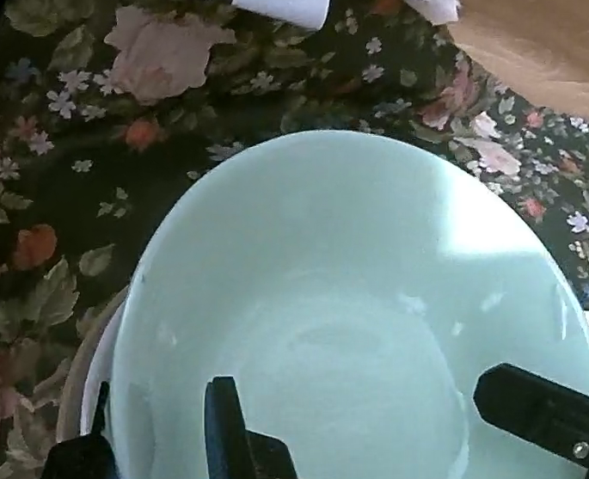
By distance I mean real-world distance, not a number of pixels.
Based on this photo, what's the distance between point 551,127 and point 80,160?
428 millimeters

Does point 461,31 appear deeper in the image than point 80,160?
yes

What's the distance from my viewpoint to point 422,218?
158 millimeters

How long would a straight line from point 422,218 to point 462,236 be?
14 millimeters

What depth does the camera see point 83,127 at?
246 millimeters

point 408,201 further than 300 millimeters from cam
no

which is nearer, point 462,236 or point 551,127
point 462,236

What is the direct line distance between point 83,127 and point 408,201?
172 millimeters

